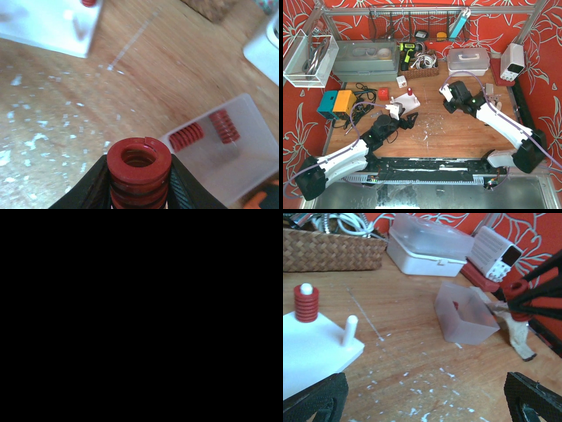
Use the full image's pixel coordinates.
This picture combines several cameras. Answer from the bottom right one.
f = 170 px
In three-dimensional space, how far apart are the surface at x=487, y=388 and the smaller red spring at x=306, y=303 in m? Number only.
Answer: 0.341
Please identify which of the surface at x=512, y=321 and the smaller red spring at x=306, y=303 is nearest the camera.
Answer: smaller red spring at x=306, y=303
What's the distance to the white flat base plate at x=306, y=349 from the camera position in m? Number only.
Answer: 0.233
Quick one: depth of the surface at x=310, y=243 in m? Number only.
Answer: 0.323
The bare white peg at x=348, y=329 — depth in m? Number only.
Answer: 0.232
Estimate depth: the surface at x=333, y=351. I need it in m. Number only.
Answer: 0.247
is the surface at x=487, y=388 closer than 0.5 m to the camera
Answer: Yes
